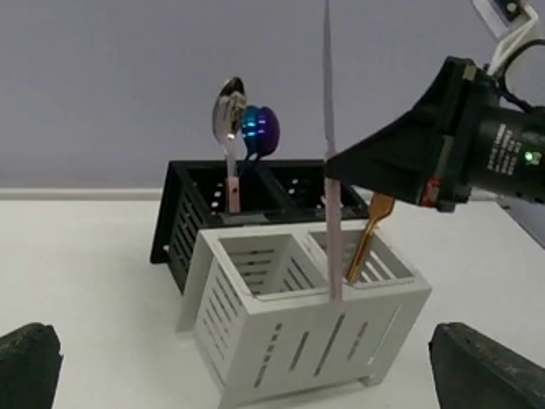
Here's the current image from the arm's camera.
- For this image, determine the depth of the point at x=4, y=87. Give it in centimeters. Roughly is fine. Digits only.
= 69
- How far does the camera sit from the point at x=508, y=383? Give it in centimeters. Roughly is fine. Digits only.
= 10
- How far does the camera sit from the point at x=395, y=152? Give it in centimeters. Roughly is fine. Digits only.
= 46
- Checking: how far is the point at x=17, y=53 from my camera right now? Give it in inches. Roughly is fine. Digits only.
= 26
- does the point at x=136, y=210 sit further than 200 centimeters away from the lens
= No.
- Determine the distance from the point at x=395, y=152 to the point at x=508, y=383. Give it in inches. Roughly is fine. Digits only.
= 15
